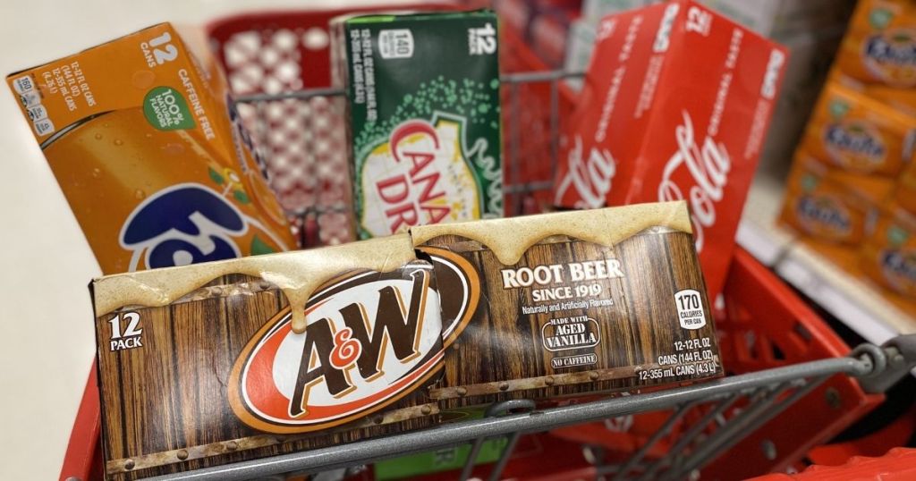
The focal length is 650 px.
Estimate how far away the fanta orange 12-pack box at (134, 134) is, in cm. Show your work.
Edge pixels: (101, 45), (199, 263)
Actual span: about 23.6 cm
Apparent span = sqrt((199 - 101)^2 + (263 - 45)^2) = 239 px
Distance = focal length * actual span / apparent span = 650 * 23.6 / 239 = 64.2 cm
